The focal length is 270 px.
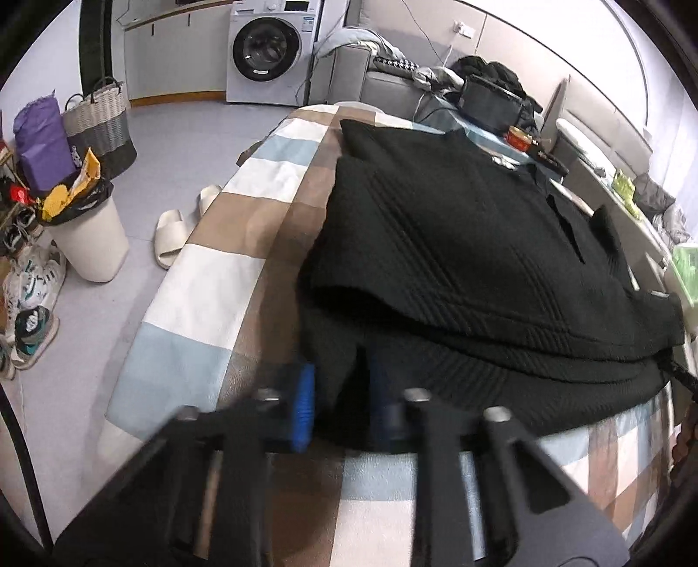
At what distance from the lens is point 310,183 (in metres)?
0.24

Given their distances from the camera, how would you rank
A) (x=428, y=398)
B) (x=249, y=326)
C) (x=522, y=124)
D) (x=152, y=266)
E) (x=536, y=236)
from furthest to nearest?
(x=522, y=124)
(x=152, y=266)
(x=536, y=236)
(x=249, y=326)
(x=428, y=398)

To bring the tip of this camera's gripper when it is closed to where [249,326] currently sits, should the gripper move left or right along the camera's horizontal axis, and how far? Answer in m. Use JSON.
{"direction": "left", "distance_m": 0.052}

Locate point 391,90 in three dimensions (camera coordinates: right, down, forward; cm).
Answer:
(34.9, -133.2, 156.2)

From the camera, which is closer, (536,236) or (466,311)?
(466,311)

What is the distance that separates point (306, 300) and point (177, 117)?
94.36 inches

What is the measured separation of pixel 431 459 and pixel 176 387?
125mm

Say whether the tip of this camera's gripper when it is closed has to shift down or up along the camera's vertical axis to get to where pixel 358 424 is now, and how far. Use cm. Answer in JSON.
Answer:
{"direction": "down", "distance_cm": 3.3}

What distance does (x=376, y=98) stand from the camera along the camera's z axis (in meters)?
1.62

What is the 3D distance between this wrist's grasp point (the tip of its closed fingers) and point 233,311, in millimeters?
68

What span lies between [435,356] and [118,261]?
0.99m

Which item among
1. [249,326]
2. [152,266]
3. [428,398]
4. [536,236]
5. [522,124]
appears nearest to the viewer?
[428,398]

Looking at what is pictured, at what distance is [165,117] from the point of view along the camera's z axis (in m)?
1.64

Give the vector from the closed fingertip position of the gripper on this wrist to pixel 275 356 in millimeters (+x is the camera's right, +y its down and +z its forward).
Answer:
(-35, 6, 8)

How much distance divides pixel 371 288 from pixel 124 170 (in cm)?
173.0

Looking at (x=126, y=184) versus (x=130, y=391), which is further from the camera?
(x=126, y=184)

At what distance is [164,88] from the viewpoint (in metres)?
1.69

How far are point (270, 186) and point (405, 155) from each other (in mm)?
175

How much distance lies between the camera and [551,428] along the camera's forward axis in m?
0.13

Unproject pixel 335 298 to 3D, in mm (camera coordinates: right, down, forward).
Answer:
(-4, 10, 154)

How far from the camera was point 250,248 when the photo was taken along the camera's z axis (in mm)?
181

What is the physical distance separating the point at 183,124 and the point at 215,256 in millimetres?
2113

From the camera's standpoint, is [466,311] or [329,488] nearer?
[329,488]

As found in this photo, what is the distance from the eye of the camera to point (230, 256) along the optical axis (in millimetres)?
173

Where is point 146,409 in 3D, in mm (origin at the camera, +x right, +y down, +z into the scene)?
(-101, 67, 102)

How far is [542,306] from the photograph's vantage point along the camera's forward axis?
6.74 inches

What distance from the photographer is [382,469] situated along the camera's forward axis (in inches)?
4.58
